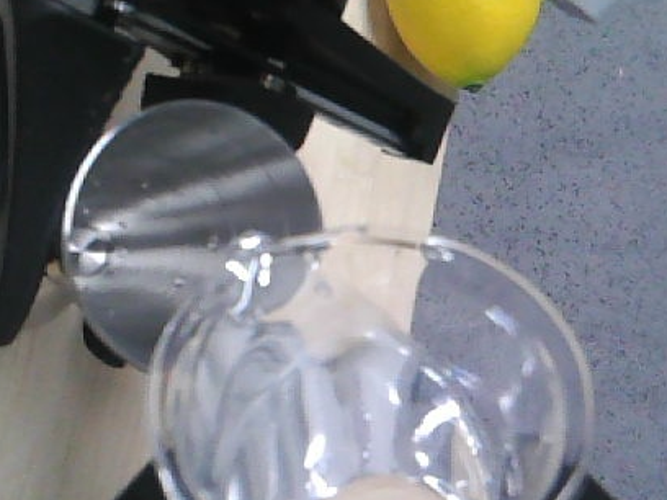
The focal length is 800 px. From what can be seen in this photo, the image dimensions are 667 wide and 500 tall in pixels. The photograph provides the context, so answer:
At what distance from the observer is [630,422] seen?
470mm

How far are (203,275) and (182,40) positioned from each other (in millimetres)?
50

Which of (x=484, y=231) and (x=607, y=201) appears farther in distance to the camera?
(x=607, y=201)

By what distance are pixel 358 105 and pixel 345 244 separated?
3.47 inches

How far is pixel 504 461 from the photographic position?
0.354 feet

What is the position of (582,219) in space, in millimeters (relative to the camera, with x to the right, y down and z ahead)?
(142, -17, 453)

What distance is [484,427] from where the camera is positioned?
0.12 metres

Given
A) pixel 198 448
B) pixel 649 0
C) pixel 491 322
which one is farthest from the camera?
pixel 649 0

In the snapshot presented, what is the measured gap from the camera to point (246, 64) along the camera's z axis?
17.1cm

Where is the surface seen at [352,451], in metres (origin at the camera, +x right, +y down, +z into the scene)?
(0.003, 0.029, 0.113)

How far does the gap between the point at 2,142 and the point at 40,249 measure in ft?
0.07

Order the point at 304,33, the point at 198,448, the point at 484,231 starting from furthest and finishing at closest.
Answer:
the point at 484,231 > the point at 304,33 > the point at 198,448

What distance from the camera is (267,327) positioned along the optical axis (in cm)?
11.1

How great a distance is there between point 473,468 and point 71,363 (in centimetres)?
20.3

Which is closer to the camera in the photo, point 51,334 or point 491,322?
point 491,322

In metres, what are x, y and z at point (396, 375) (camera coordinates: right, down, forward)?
(0.009, 0.018, 0.115)

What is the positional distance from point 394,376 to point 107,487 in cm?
19.4

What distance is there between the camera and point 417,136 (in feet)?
0.70

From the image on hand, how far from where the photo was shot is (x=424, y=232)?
0.36 m

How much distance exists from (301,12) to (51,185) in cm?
6.1

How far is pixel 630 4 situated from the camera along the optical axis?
485 mm

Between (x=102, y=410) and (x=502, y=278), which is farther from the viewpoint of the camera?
(x=102, y=410)

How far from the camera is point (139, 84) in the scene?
10.02 inches
